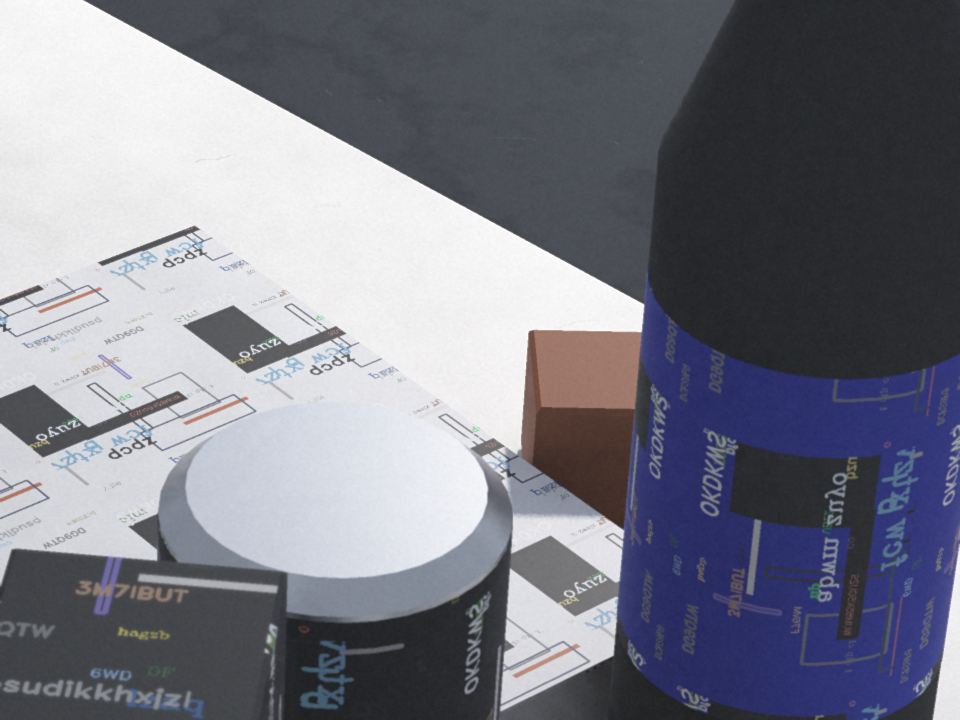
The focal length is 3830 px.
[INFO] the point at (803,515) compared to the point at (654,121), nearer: point at (803,515)
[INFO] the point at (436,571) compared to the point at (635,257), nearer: point at (436,571)
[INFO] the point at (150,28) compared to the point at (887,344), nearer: point at (887,344)
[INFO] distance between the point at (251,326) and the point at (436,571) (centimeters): 26.6
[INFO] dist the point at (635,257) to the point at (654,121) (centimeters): 19.1
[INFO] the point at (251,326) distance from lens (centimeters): 81.6
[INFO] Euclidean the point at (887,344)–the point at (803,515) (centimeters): 3.6
